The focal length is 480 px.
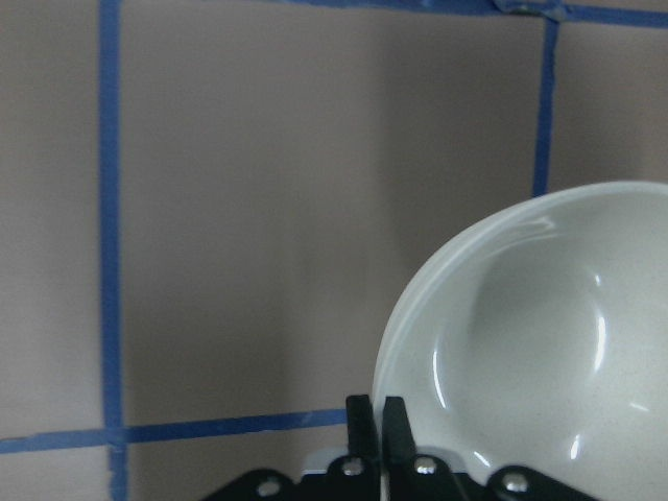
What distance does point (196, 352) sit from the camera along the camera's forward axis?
0.801 feet

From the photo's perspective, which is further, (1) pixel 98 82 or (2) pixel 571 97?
(2) pixel 571 97

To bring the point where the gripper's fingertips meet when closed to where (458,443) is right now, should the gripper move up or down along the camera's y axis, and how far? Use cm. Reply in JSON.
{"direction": "down", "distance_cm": 2.3}

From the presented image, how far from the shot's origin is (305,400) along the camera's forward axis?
0.256m

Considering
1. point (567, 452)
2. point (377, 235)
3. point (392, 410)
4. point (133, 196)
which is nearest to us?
point (392, 410)

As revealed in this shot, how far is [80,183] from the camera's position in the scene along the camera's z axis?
22.5cm

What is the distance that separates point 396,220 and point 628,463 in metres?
0.148

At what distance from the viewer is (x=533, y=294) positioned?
0.661 feet

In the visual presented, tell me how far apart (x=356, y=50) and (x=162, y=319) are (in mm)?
164

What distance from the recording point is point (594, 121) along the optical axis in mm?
267

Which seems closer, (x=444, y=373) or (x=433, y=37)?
(x=444, y=373)

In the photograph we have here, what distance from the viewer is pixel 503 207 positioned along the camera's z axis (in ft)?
0.863

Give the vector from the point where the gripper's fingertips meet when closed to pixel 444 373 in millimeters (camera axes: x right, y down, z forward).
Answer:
(33, -6, 46)

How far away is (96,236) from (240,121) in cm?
8.7

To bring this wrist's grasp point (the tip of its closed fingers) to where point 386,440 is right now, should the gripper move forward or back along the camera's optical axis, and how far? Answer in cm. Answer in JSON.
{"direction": "back", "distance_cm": 3.0}

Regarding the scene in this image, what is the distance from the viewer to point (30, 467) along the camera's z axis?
235 millimetres

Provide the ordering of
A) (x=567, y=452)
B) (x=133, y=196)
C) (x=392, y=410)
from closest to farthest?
1. (x=392, y=410)
2. (x=567, y=452)
3. (x=133, y=196)

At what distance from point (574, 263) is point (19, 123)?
0.810 feet

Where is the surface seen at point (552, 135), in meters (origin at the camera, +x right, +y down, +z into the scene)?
(0.118, -0.064, 0.264)

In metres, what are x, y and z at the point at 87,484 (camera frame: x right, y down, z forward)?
(-0.125, 0.116, 0.241)

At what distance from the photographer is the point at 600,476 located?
201 mm

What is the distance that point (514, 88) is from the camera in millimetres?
258

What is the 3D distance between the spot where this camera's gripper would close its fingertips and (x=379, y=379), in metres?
0.021

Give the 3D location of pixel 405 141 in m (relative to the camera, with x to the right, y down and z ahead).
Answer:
(0.035, -0.057, 0.249)

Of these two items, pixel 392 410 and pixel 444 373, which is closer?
pixel 392 410

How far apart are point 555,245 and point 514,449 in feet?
0.293

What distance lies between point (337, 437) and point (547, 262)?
144mm
